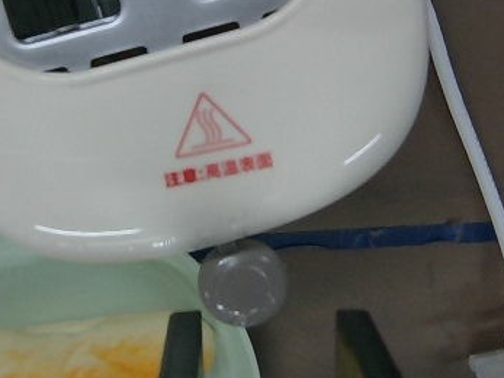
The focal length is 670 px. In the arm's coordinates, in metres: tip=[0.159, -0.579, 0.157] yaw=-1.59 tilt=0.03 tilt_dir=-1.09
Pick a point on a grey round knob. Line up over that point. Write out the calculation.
Grey round knob: at (241, 285)
Spot straight below the gripper: (261, 319)
Error right in the image ≈ -0.005 m
Error up in the image ≈ 0.010 m
Image right, in the arm's axes = (cos(yaw), sin(yaw)) = (cos(-1.59), sin(-1.59)) = (-0.019, -1.000)
Image up, in the arm's axes = (-sin(yaw), cos(yaw)) = (1.000, -0.019)
Move = error right * image right + error up * image up = -0.005 * (-0.019, -1.000) + 0.010 * (1.000, -0.019) = (0.010, 0.005) m
Goal = tip + move = (0.159, -0.579) + (0.010, 0.005) = (0.169, -0.574) m
Distance to move = sqrt(0.010^2 + 0.005^2) = 0.011 m
Already lined up (within 0.02 m)? 0.011 < 0.02, so yes
